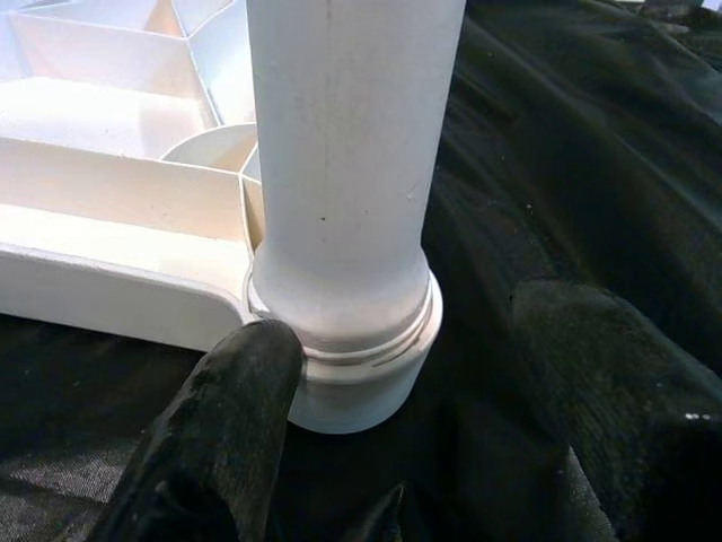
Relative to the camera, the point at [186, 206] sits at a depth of 17 centimetres.
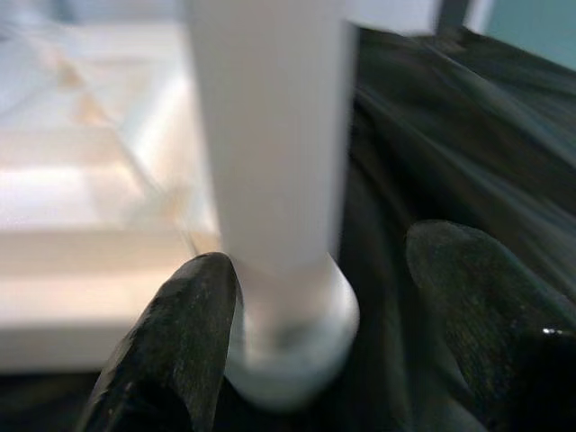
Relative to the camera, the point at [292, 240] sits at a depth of 9 centimetres.
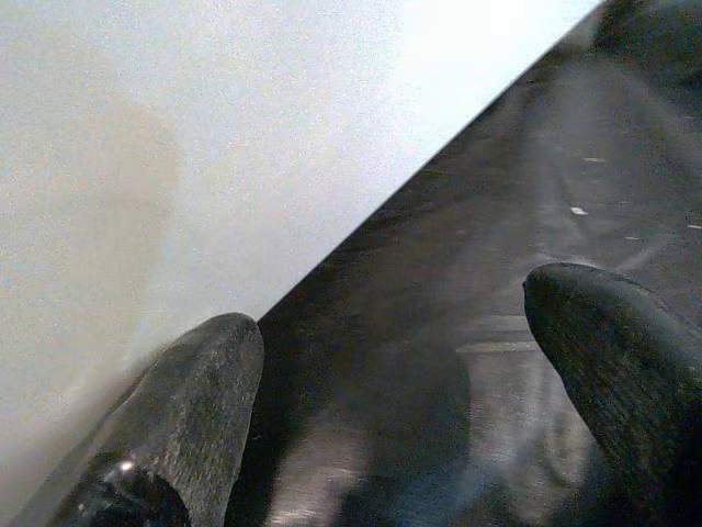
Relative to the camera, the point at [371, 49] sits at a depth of 11 centimetres.
